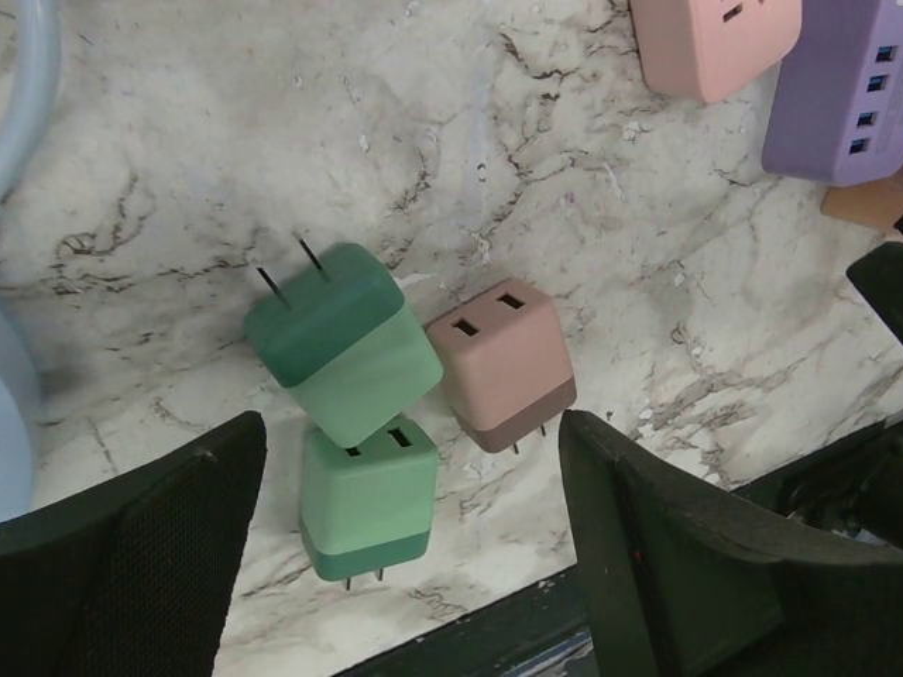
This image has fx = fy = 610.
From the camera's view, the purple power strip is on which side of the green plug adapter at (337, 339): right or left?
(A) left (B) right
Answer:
(B)
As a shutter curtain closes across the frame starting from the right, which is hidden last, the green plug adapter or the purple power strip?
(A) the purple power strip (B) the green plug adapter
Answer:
(B)
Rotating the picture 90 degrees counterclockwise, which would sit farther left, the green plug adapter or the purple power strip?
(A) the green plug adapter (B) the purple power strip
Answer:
(B)
